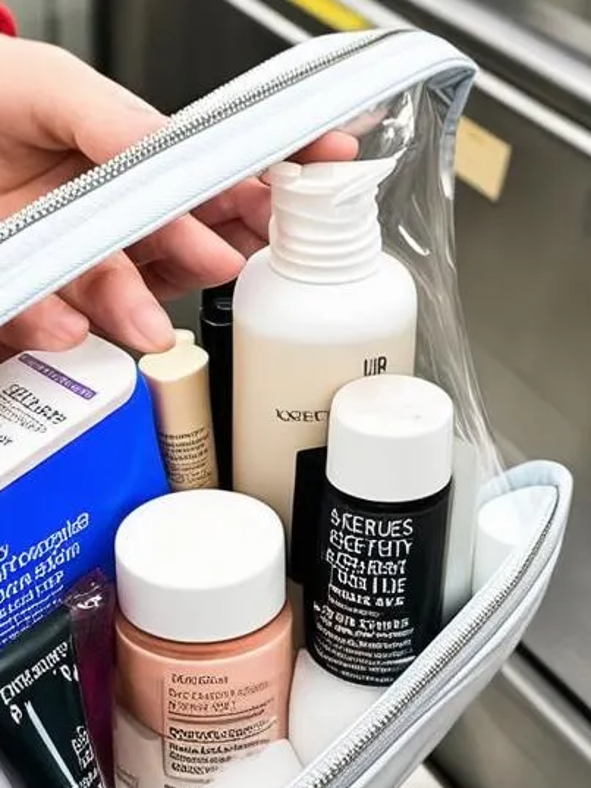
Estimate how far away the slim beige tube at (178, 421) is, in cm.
39.6
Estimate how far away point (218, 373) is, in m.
0.41
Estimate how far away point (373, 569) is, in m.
0.38
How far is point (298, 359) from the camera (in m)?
0.37
